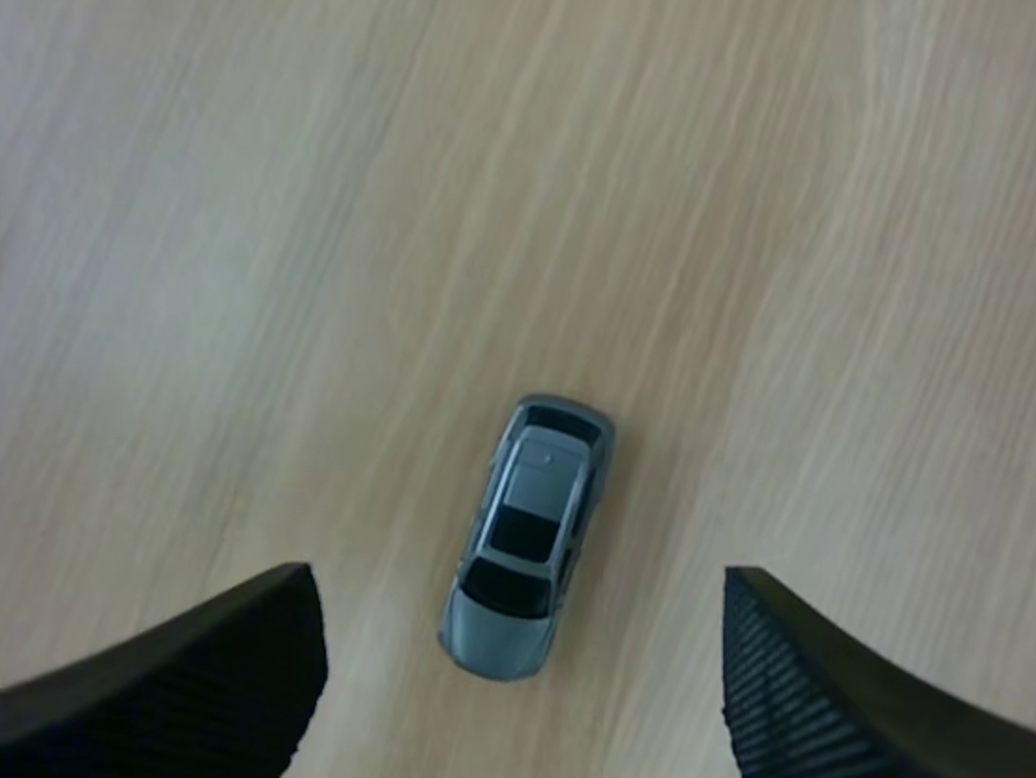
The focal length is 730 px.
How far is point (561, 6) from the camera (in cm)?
18.7
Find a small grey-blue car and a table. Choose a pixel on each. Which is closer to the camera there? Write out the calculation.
Small grey-blue car: at (525, 529), depth ≈ 16.3 cm
Table: at (843, 220), depth ≈ 19.2 cm
Depths: 16.3 < 19.2
Closer to the camera: small grey-blue car
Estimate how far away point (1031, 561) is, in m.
0.194
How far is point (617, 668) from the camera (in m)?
0.184
